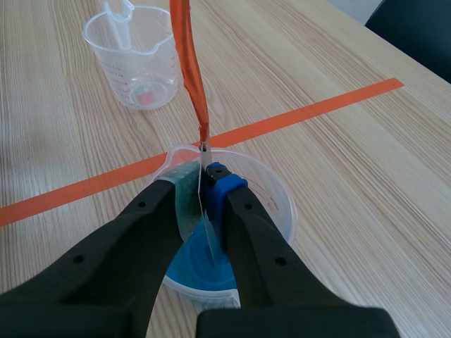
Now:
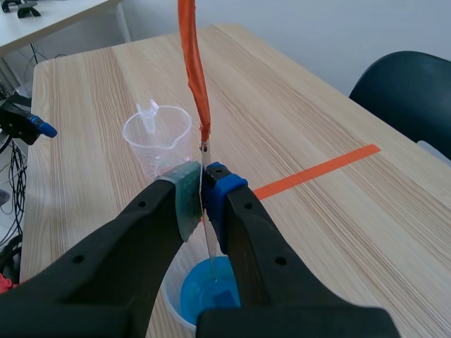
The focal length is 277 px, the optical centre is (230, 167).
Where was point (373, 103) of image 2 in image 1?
[390, 37]
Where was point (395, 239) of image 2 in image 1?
[424, 185]
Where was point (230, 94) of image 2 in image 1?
[225, 14]
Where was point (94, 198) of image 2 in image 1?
[50, 125]
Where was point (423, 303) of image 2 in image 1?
out of view
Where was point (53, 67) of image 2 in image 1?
out of view
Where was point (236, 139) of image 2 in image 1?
[232, 64]
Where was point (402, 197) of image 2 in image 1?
[430, 138]
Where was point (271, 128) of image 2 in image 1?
[275, 54]
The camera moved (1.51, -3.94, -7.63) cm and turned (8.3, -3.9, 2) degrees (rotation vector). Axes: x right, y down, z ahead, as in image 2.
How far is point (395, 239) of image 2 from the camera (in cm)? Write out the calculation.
Match in image 1: (424, 185)
Lens distortion: small
Without the rotation = (424, 185) rotated by (-8.3, 3.9, -2) degrees = (459, 220)
Disparity in x = 459 - 395 = 64 px
Pixels from centre = 459 - 230 = 229 px
Depth = (focal length · move right - pixels from centre · move ahead) / disparity = (277 · 1.51 - 229 · (-7.63)) / 64 = (418.27 - (-1747.27)) / 64 = 2165.54 / 64 = 33.8 cm
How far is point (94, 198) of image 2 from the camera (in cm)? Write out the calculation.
Match in image 1: (50, 125)
Lens distortion: small
Without the rotation = (50, 125) rotated by (-8.3, 3.9, -2) degrees = (77, 172)
Disparity in y = 172 - 198 = -26 px
Pixels from centre = 172 - 167 = 5 px
Depth = (focal length · move down - pixels from centre · move ahead) / disparity = (277 · (-3.94) - 5 · (-7.63)) / (-26) = (-1091.38 - (-38.15)) / (-26) = -1053.23 / (-26) = 40.5 cm
